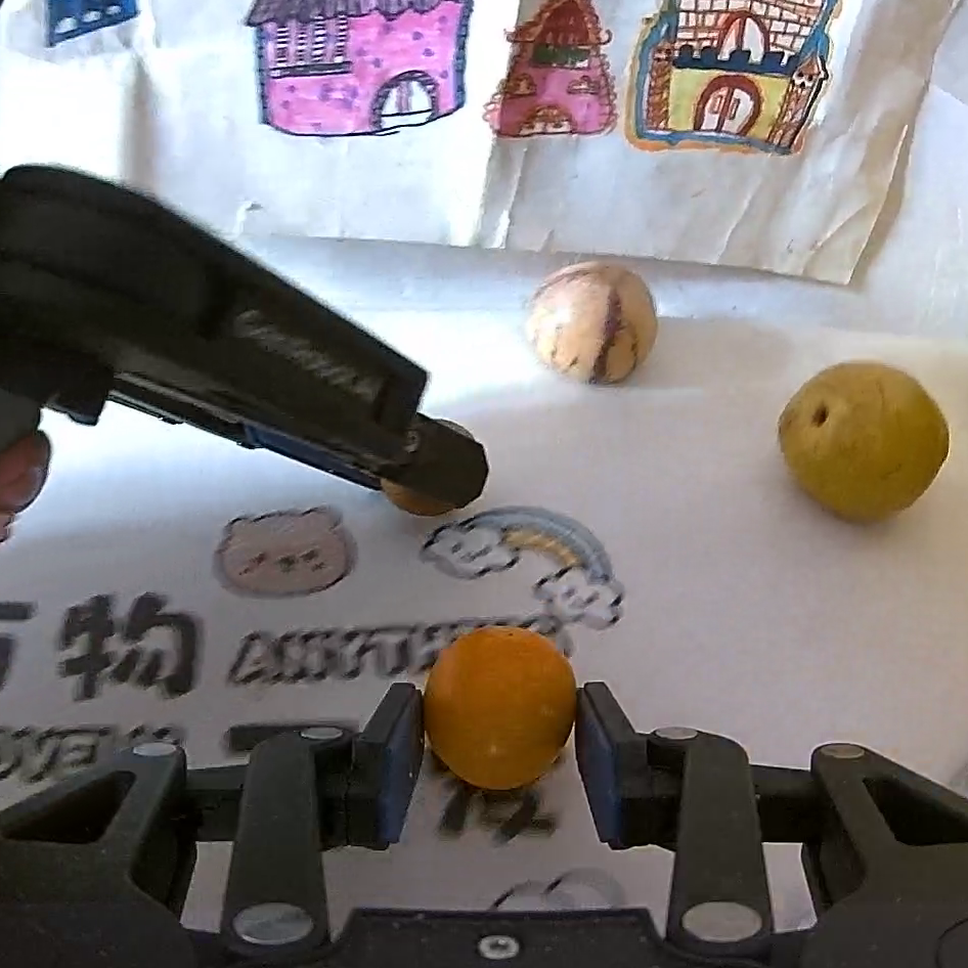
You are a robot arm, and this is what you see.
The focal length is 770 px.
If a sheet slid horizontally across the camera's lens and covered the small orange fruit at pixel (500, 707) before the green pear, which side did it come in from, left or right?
left
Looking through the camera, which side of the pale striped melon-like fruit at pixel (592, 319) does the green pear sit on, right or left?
right
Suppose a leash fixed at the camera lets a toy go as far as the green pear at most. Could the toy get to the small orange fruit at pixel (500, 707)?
yes
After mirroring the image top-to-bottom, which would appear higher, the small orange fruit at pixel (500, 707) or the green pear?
the small orange fruit
